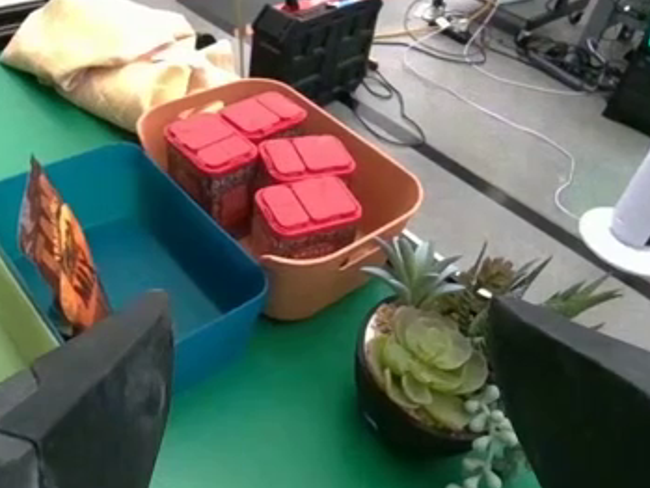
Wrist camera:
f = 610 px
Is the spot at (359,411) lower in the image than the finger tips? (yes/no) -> yes
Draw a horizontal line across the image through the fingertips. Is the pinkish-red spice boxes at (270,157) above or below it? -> above
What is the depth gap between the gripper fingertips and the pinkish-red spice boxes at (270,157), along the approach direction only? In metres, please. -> 0.328
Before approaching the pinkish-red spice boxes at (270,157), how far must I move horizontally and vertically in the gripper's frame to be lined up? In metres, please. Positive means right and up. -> (-0.016, -0.059)
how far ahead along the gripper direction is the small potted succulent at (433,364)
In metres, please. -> 0.185
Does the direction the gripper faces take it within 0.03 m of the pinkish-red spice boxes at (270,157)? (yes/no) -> no
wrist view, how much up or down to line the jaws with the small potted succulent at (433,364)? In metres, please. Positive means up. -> -0.136
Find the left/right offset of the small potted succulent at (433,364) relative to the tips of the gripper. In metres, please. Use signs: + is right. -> 0.073
